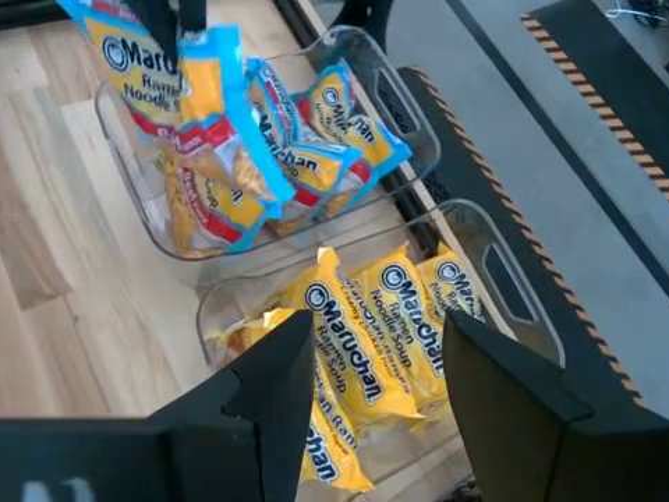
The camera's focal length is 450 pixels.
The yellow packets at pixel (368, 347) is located 22 centimeters from the end effector's fingertips.
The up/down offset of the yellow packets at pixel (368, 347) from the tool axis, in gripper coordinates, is 12 centimeters down.
